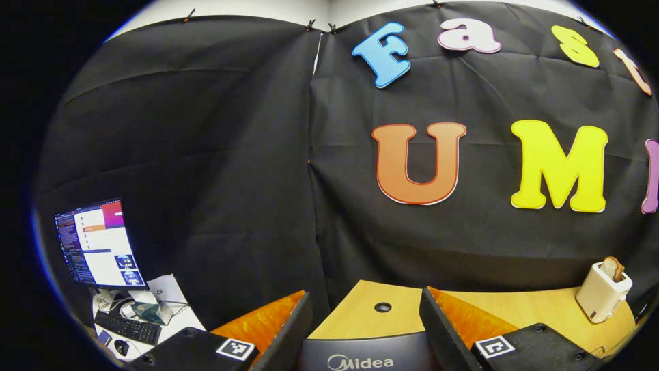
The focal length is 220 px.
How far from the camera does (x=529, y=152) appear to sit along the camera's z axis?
393mm

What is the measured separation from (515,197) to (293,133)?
31.88 inches

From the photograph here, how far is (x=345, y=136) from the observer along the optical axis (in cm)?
77.6

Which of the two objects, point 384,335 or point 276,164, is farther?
point 276,164

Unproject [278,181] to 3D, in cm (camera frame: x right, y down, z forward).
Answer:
(-19.6, -2.0, 81.5)

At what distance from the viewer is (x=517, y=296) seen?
40.6 centimetres

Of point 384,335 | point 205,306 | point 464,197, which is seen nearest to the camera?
point 384,335

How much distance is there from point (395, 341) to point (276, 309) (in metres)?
0.077

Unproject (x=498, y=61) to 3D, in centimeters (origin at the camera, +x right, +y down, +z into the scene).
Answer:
(47.7, -46.1, 40.6)

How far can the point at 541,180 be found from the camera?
1.225ft

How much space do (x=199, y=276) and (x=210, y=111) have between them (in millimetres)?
706

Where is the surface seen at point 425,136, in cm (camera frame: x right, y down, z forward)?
(28.6, -17.6, 60.6)

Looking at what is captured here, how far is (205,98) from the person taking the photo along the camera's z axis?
0.644 metres

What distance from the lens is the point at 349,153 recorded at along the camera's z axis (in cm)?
76.0

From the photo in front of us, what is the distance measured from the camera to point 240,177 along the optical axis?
756 millimetres

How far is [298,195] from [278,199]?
8.0 cm

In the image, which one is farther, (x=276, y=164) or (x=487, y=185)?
(x=276, y=164)

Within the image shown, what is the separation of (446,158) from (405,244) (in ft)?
1.095

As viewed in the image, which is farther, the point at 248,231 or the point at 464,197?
the point at 248,231

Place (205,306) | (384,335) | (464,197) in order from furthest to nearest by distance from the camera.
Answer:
(205,306)
(464,197)
(384,335)

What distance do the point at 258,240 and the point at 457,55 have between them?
3.377 ft

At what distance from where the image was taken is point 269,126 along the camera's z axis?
793 mm

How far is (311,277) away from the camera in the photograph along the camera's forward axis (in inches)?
33.74
